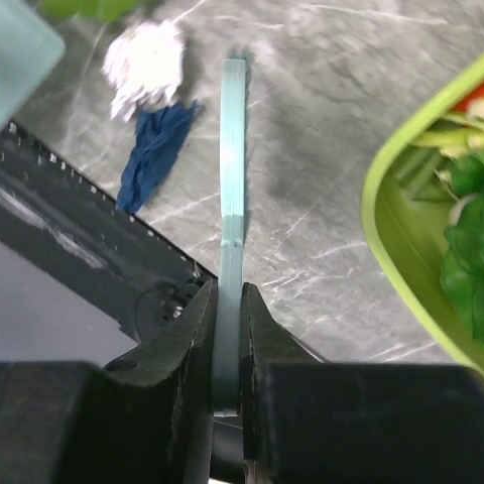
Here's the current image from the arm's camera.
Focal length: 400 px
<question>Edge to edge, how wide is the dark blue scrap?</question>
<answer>34 millimetres</answer>
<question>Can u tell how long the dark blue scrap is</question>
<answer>93 millimetres</answer>
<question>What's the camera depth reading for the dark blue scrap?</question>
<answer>304 millimetres</answer>
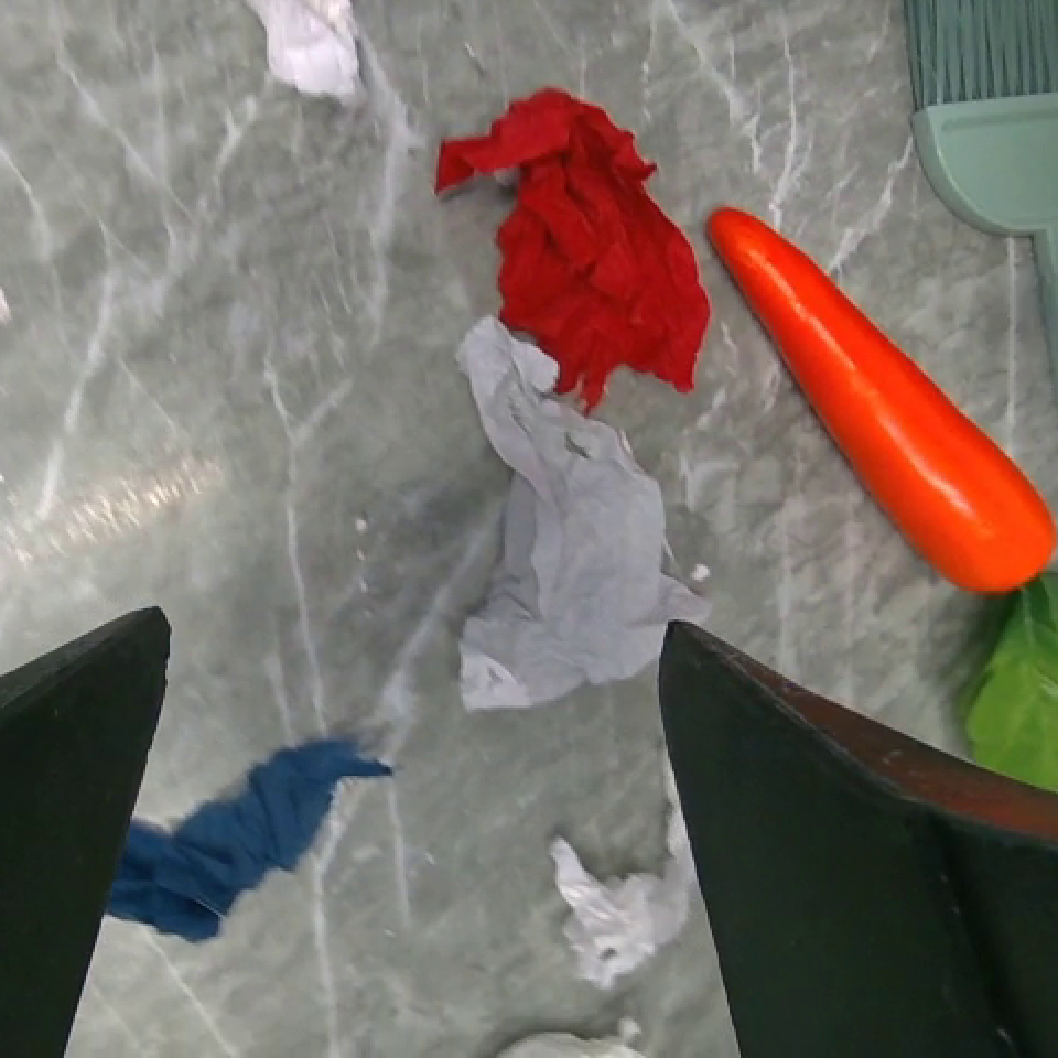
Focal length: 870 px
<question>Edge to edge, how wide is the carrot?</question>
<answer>38 millimetres</answer>
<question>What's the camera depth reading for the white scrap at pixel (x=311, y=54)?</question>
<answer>266 millimetres</answer>
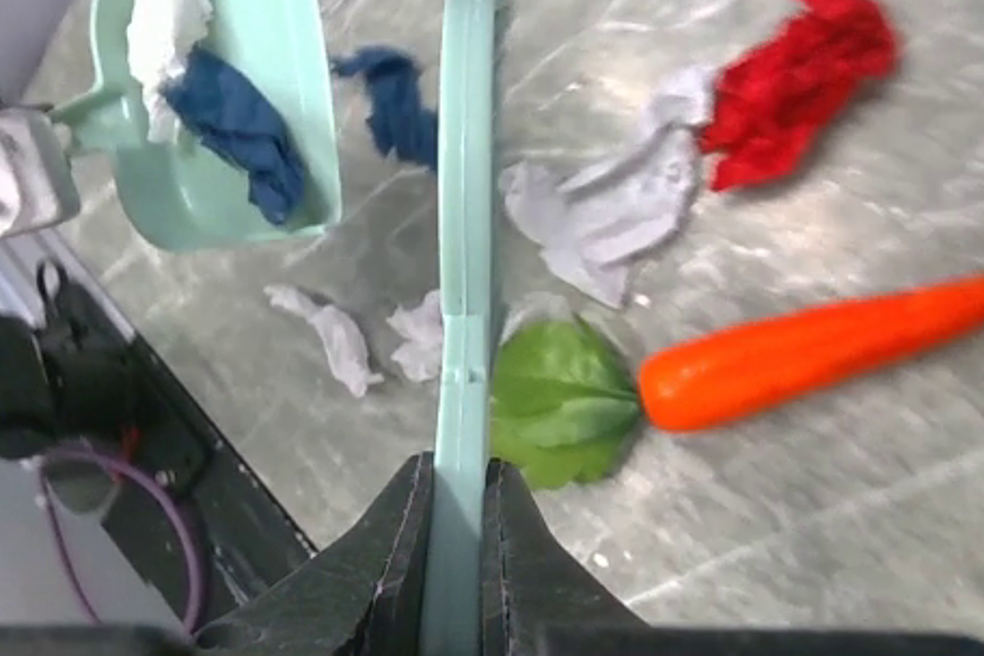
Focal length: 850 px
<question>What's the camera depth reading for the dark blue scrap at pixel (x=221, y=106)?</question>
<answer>355 millimetres</answer>
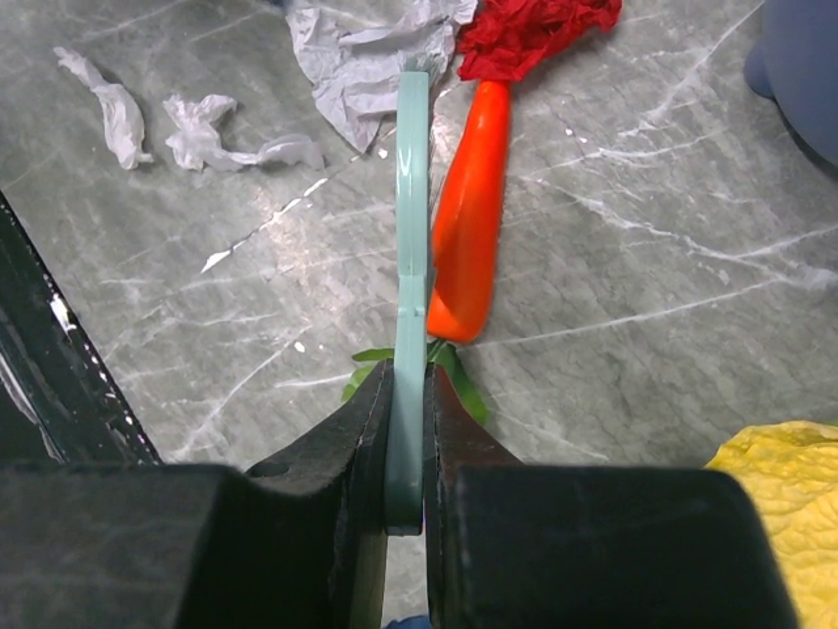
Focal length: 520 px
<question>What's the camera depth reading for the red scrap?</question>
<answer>312 millimetres</answer>
